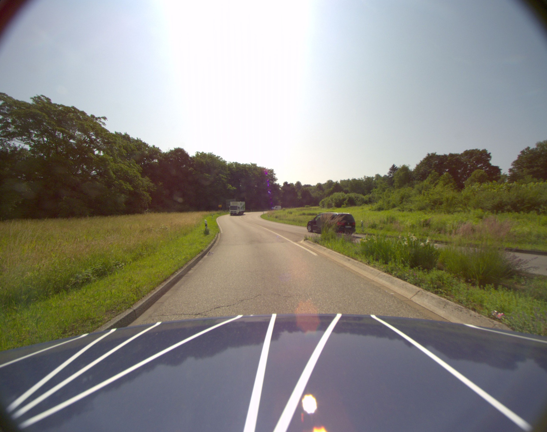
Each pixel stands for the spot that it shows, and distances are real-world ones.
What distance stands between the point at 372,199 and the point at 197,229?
60729mm

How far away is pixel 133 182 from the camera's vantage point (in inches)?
1647

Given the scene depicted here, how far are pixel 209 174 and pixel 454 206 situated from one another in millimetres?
62770

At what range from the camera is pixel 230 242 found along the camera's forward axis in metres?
11.1

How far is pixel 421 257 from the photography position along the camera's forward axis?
4715 mm

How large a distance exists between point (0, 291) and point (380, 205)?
1383 inches

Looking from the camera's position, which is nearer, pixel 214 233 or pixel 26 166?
pixel 214 233

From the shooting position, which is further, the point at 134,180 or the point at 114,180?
the point at 134,180

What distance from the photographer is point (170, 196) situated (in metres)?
59.8

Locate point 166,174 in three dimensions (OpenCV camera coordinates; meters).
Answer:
(-34.68, -13.86, 61.46)

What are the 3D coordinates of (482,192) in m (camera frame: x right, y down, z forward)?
(22.93, -2.82, 21.14)

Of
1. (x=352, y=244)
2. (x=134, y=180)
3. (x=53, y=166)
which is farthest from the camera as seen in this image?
(x=134, y=180)

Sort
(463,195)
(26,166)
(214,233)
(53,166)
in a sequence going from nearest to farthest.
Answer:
(214,233) → (463,195) → (26,166) → (53,166)

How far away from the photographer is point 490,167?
65.6m

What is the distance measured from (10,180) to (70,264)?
36.4 m

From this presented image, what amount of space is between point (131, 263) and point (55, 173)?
34.7 m

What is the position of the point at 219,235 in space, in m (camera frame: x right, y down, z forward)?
(-4.19, 1.32, 14.61)

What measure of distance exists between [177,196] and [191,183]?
6.49 meters

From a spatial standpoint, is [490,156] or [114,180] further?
[490,156]

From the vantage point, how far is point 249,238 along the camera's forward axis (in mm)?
12607

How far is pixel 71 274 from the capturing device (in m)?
3.82

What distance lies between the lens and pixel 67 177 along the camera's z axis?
92.5 feet

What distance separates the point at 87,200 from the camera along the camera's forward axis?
3029cm
